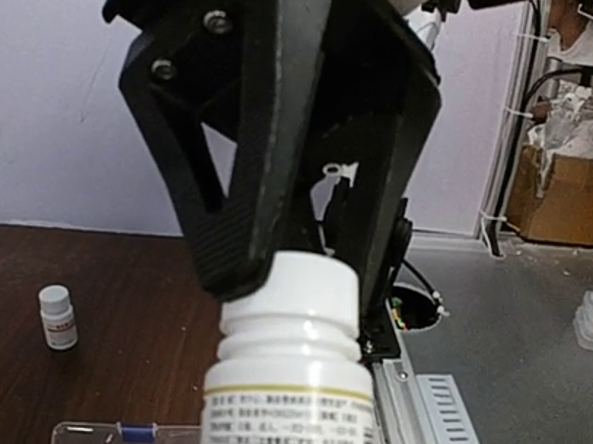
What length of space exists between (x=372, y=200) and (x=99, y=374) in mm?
386

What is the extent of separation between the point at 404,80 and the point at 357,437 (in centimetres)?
9.8

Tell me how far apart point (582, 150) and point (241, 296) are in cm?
78.6

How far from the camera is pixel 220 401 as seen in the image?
0.08m

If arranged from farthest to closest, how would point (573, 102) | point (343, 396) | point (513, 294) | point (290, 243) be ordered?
1. point (573, 102)
2. point (513, 294)
3. point (290, 243)
4. point (343, 396)

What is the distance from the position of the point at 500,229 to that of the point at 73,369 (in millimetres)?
641

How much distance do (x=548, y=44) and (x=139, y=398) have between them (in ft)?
2.26

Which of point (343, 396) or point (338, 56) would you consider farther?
point (338, 56)

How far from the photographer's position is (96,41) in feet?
2.03

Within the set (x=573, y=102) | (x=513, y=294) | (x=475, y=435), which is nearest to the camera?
(x=475, y=435)

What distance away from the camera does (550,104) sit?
2.212ft

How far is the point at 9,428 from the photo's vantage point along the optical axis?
336 mm

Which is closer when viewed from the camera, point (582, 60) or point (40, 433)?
point (40, 433)

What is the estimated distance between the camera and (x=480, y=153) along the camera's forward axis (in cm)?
71.4

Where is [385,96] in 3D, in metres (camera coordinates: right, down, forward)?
(0.026, -0.036, 0.138)

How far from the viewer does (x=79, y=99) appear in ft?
2.14

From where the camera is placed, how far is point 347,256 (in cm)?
11.7

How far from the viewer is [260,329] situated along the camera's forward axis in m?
0.09

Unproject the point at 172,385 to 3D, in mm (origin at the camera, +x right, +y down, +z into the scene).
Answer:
(-111, 147, 417)

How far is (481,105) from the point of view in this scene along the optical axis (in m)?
0.68

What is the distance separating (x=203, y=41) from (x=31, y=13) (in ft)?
2.15

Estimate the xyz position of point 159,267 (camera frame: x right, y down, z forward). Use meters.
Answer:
(-0.173, 0.057, 0.602)

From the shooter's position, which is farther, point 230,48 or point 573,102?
point 573,102
